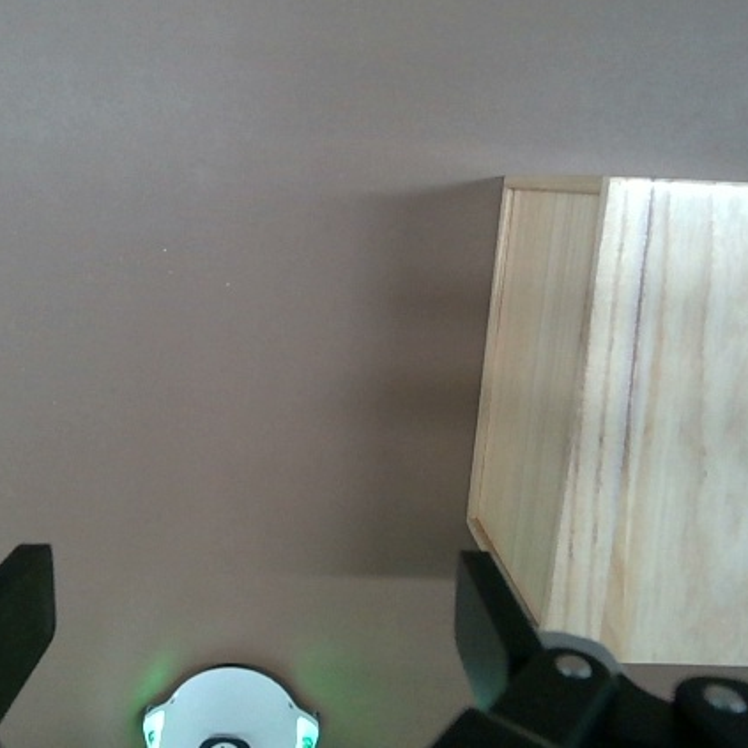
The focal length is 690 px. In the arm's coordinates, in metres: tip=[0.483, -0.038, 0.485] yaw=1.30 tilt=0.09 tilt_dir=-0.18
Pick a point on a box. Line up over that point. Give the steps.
Box: pixel (685, 430)
Going straight down, the gripper lands at: (284, 305)
Gap right in the picture ≈ 0.269 m
Gap up in the picture ≈ -0.060 m
Picture right, in the arm's axes = (cos(yaw), sin(yaw)) = (cos(1.30), sin(1.30)) = (0.267, 0.964)
Picture up, in the arm's axes = (-sin(yaw), cos(yaw)) = (-0.964, 0.267)
Move = gap right × picture right + gap up × picture up = 0.269 × (0.267, 0.964) + (-0.060) × (-0.964, 0.267) = (0.130, 0.243) m
Target = tip + move = (0.483, -0.038) + (0.130, 0.243) = (0.613, 0.205) m
Distance to move = √(0.130² + 0.243²) = 0.276 m
Lined up before moving (within 0.02 m)? 0.276 ≥ 0.02, so no
